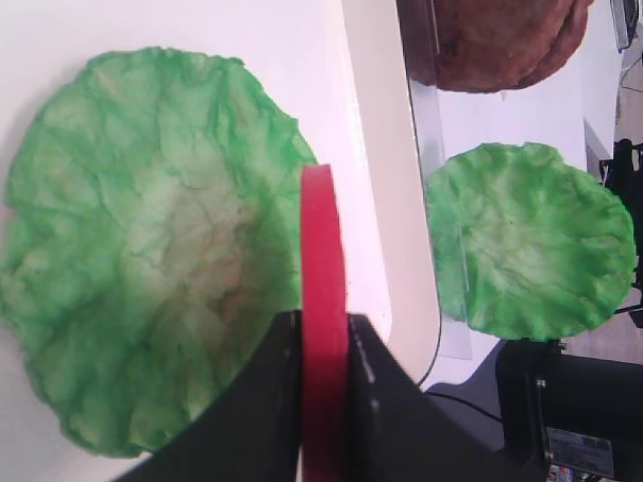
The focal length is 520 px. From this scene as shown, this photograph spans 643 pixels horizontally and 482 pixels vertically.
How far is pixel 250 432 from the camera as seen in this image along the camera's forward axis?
7.2 centimetres

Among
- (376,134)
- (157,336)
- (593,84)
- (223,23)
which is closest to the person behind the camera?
(157,336)

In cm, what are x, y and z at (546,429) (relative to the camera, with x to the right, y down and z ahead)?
(18.6, 15.5, 44.4)

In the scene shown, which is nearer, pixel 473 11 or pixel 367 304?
pixel 473 11

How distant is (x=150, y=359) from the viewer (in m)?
0.14

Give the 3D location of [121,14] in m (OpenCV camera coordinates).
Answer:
(-0.061, -0.069, 0.156)

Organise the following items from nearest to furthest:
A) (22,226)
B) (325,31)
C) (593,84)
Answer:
(22,226) < (325,31) < (593,84)

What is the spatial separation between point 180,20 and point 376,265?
0.15 metres

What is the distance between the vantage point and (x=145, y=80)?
14.1 centimetres

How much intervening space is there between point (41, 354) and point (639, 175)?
8.530ft

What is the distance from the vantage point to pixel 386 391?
8.4cm

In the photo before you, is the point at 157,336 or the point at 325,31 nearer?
the point at 157,336

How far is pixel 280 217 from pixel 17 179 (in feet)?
0.28

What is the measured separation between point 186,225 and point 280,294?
4.6 cm

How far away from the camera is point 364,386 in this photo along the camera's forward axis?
8.6 centimetres

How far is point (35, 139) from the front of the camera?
12.1 cm

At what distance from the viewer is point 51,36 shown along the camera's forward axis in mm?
141

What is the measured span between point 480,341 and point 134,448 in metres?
0.28

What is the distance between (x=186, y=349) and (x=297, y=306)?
4.8 cm

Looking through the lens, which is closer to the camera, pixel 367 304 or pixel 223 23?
pixel 223 23

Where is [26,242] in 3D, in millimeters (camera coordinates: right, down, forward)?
(-68, 0, 120)

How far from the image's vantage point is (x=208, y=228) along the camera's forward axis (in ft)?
0.52

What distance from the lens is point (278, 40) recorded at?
20.8 centimetres
